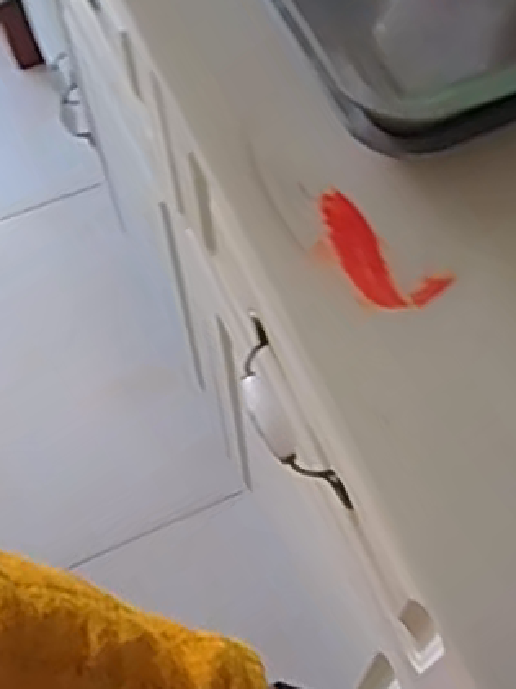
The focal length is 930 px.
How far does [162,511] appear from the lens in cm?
135.9

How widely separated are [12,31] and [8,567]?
60.52 inches

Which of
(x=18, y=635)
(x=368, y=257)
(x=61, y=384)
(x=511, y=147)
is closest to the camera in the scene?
(x=18, y=635)

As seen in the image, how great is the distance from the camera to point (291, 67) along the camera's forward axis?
52.3cm

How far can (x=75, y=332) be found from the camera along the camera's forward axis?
58.35 inches

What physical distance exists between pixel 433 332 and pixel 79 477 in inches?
34.69

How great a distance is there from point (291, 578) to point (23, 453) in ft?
1.489

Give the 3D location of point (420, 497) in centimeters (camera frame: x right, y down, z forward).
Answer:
(11.6, 10.9, 66.2)

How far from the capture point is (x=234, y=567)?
52.20 inches

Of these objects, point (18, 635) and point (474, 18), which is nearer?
point (18, 635)

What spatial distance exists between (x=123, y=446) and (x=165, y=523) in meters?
0.133

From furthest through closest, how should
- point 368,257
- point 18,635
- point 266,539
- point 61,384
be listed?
point 61,384 > point 266,539 > point 368,257 > point 18,635

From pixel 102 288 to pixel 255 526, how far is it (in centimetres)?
44.9

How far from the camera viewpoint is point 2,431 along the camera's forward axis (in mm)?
1457

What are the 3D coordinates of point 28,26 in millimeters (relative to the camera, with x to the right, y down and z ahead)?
(-406, -563, 1642)

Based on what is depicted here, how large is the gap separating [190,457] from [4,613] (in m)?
1.056

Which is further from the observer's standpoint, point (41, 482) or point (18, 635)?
point (41, 482)

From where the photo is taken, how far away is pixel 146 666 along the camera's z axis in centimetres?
33.5

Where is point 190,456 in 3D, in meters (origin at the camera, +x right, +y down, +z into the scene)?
(-0.098, 0.162, 1.366)

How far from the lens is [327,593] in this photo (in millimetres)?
1283

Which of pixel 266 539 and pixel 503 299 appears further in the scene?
pixel 266 539

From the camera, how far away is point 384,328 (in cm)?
63.3

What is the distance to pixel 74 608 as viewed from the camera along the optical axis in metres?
0.334
